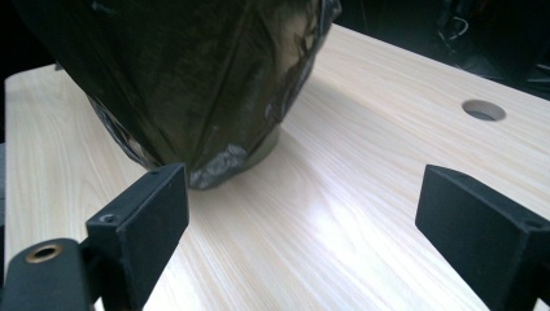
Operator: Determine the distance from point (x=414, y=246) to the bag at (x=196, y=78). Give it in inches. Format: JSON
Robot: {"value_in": 8.3}
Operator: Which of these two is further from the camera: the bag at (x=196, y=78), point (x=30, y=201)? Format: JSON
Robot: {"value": "point (x=30, y=201)"}
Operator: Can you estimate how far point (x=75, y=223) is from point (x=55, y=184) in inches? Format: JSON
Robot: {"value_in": 2.7}
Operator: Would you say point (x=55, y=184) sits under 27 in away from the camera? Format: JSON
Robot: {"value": true}
